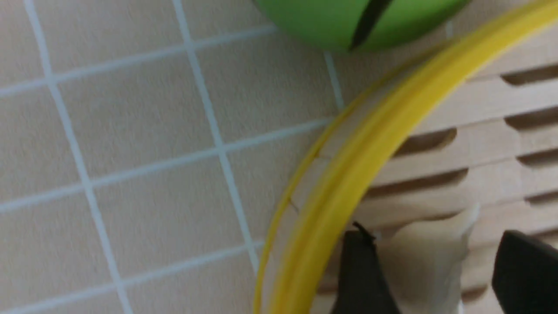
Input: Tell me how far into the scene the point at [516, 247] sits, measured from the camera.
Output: approximately 11.0cm
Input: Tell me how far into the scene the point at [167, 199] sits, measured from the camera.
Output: approximately 14.1cm
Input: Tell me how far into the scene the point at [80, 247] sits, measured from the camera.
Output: approximately 13.8cm
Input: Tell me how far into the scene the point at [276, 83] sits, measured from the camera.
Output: approximately 14.5cm
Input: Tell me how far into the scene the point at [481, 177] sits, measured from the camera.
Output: approximately 14.0cm
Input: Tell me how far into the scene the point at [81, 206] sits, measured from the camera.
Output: approximately 13.7cm
